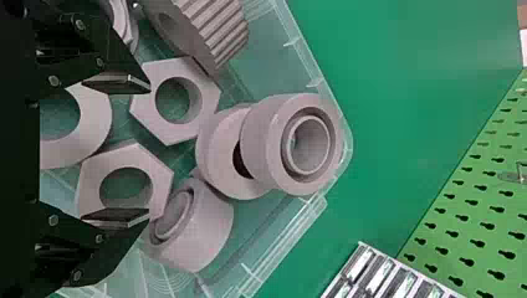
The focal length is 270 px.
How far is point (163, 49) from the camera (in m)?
0.316
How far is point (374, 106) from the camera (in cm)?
52.8
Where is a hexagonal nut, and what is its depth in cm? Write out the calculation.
Position in the image: (178, 70)
Edge pixels: (145, 127), (198, 68)
Size in the image = sqrt((198 - 145)**2 + (127 - 68)**2) = 79 px
Actual size ~ 8.4 cm
Depth = focal length * actual size / size in the image = 270 * 8.4 / 79 = 28.7 cm
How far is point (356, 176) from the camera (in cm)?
53.0
